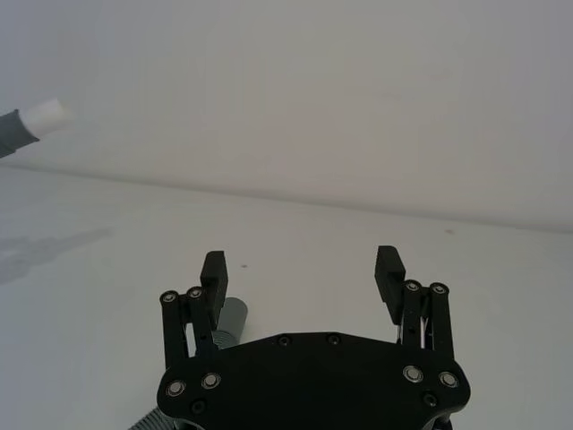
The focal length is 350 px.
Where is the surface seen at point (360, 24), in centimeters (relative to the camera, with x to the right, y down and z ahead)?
(7.3, -19.4, 35.6)

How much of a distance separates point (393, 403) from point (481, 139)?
378 mm

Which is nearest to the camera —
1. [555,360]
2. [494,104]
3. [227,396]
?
[227,396]

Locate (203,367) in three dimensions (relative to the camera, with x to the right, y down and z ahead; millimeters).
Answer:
(-26, 47, 107)

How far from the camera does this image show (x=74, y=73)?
0.444 m

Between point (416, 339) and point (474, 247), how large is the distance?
312 mm

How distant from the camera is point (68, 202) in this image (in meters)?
0.457

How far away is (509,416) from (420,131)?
28.6 cm

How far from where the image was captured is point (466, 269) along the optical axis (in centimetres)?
36.1

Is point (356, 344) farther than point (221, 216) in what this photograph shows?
No

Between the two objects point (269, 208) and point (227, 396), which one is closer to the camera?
point (227, 396)

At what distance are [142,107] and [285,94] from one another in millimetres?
190

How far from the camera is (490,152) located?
397 millimetres

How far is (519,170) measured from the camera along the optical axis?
40.0cm

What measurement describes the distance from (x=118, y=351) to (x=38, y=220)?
24.5 centimetres

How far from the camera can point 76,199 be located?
0.466 meters

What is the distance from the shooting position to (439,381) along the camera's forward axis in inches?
3.98

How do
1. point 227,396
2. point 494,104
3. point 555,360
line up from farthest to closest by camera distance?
point 494,104, point 555,360, point 227,396

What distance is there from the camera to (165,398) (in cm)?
9.9

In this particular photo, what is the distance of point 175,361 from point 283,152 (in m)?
0.356

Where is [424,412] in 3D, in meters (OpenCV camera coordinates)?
(0.036, 0.052, 0.091)

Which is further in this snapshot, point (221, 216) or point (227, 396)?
point (221, 216)

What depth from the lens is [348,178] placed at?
1.478 ft
